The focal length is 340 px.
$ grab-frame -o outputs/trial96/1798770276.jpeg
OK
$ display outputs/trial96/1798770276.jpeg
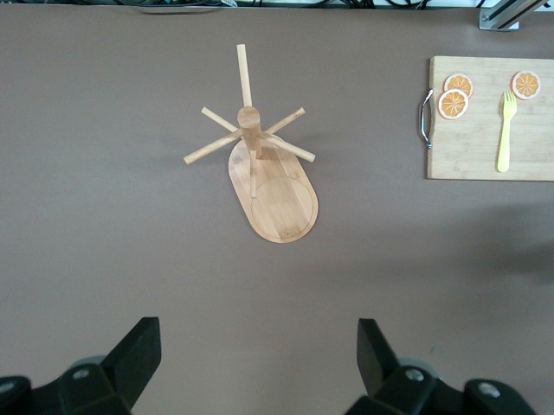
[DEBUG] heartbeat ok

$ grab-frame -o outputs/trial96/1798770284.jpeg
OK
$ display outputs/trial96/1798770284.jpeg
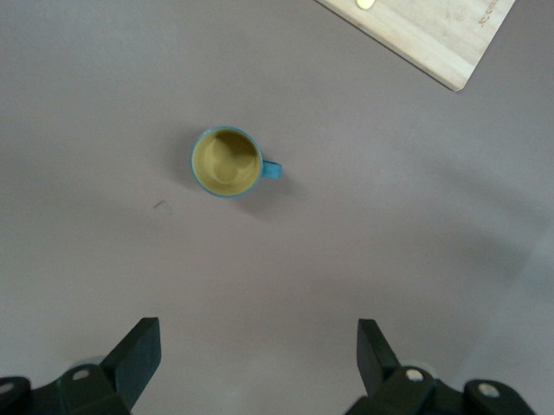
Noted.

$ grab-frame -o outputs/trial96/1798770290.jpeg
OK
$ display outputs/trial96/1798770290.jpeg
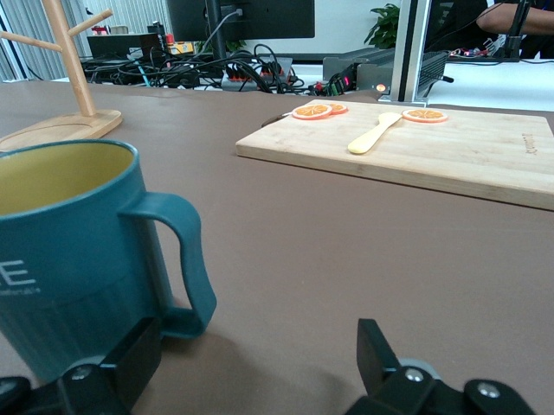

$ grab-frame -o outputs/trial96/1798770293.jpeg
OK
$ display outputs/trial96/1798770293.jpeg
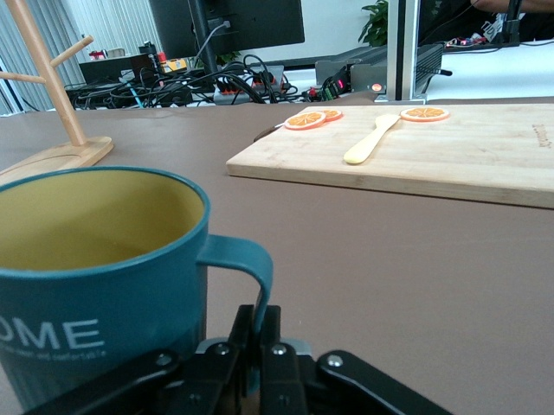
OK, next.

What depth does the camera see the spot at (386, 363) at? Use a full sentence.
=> The depth of the spot at (386, 363) is 16.1cm.
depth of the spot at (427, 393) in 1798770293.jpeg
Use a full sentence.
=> Judging by eye, the spot at (427, 393) in 1798770293.jpeg is 14.6cm from the camera.
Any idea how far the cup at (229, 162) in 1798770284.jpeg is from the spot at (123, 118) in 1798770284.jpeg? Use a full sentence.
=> The cup at (229, 162) in 1798770284.jpeg and the spot at (123, 118) in 1798770284.jpeg are 15.7cm apart.
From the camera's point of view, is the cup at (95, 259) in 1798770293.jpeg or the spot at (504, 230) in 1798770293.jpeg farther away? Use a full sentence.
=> Seen from the camera, of the spot at (504, 230) in 1798770293.jpeg and the cup at (95, 259) in 1798770293.jpeg the further one is the spot at (504, 230) in 1798770293.jpeg.
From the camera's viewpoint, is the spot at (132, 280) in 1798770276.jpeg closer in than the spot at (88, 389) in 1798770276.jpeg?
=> No.
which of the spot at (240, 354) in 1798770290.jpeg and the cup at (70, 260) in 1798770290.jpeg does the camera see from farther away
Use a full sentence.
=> Comparing how far the spot at (240, 354) in 1798770290.jpeg and the cup at (70, 260) in 1798770290.jpeg are from the camera, the farther is the spot at (240, 354) in 1798770290.jpeg.
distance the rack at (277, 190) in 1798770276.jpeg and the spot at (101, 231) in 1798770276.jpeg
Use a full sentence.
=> The vector from the rack at (277, 190) in 1798770276.jpeg to the spot at (101, 231) in 1798770276.jpeg has a length of 34.5cm.
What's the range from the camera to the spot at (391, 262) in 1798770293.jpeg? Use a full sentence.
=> From where the picture was taken, the spot at (391, 262) in 1798770293.jpeg is about 22.3cm away.
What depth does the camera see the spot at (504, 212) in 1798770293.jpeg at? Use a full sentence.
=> The spot at (504, 212) in 1798770293.jpeg appears at a camera distance of 25.3cm.
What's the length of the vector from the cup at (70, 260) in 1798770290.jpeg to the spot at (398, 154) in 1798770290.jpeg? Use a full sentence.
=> The segment joining the cup at (70, 260) in 1798770290.jpeg and the spot at (398, 154) in 1798770290.jpeg has a length of 30.8cm.
